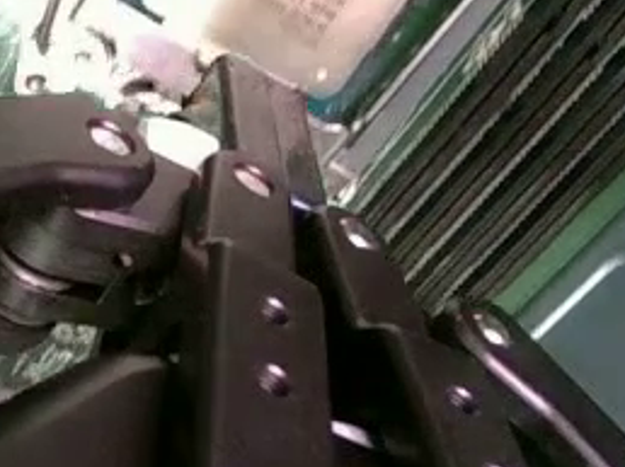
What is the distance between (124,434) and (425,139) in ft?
0.434

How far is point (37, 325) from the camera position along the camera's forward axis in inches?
4.21

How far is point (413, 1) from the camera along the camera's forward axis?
182mm

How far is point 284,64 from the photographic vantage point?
7.14 inches

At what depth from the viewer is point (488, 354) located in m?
0.120

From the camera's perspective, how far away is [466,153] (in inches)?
8.00

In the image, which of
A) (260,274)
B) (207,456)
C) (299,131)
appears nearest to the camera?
(207,456)

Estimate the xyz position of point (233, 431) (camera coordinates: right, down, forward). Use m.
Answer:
(-0.006, 0.015, 0.075)

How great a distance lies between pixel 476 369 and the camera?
0.351 feet

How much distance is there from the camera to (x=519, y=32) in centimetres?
18.9

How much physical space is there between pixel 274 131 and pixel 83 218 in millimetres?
48

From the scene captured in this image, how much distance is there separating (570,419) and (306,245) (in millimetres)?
37

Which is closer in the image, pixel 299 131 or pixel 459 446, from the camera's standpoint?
pixel 459 446

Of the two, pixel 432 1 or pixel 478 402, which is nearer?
pixel 478 402

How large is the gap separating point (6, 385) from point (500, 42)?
0.454ft

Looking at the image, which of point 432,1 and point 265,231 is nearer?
point 265,231

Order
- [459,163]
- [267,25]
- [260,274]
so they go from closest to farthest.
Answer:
[260,274] → [267,25] → [459,163]

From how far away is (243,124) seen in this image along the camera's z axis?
141mm

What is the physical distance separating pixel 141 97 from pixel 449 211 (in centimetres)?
7.0

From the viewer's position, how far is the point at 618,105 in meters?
0.198

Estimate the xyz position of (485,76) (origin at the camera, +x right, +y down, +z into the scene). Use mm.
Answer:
(33, -31, 193)

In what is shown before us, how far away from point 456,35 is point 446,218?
0.136 ft

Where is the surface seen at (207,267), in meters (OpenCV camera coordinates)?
(-0.011, 0.003, 0.097)
